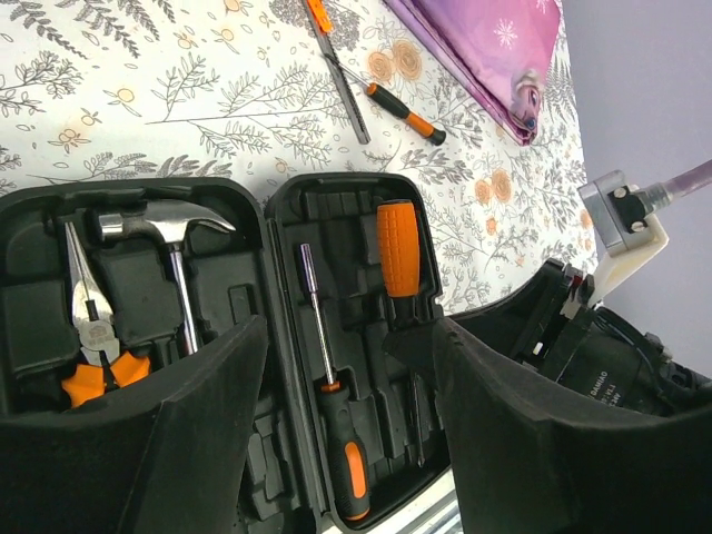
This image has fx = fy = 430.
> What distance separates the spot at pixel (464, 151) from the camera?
approx. 0.464 m
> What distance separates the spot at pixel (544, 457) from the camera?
approx. 0.064 m
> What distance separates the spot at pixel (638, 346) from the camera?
approx. 0.222 m
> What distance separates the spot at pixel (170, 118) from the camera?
approx. 0.270 m
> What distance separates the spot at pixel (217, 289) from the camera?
approx. 0.254 m
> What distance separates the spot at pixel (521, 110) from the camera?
approx. 0.493 m
